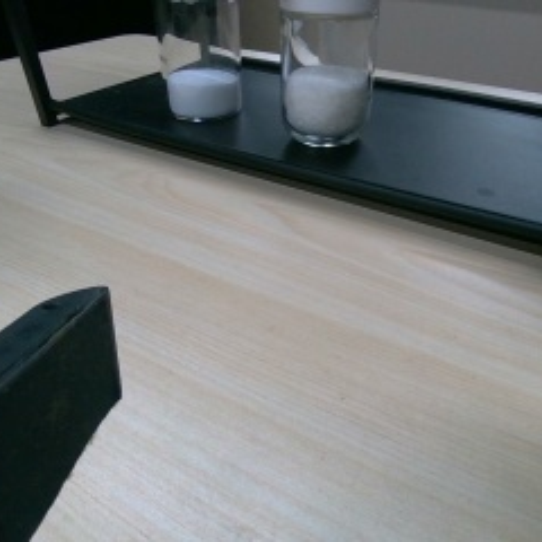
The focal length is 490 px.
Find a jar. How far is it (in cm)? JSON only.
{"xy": [328, 28], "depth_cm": 27.7}
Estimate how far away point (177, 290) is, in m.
0.219
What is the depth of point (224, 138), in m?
0.340
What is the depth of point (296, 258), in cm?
24.1
